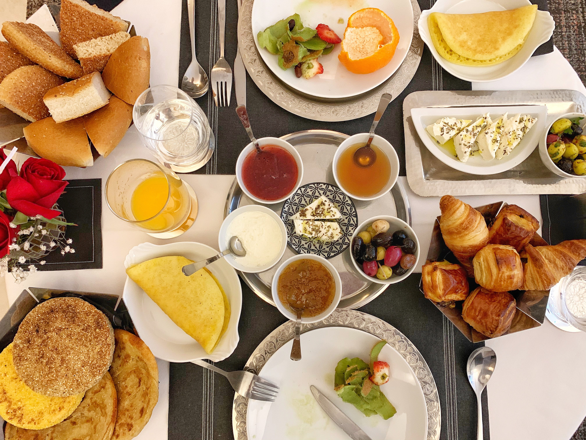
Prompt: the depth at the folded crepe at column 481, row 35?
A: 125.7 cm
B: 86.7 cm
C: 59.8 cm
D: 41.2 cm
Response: C

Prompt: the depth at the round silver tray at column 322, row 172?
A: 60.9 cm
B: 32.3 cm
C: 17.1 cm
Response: A

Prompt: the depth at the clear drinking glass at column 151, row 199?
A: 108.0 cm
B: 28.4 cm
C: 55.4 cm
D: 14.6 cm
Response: C

